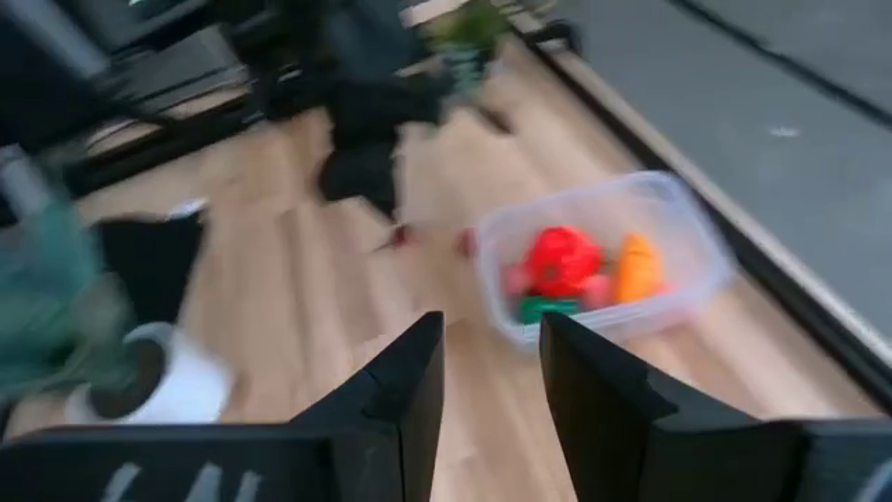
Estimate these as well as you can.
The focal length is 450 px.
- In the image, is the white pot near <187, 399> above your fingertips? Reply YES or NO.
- NO
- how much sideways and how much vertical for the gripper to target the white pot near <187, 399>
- 25 cm to the left, 20 cm down
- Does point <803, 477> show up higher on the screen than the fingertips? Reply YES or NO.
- NO
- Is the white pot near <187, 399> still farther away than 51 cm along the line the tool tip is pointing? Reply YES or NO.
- NO
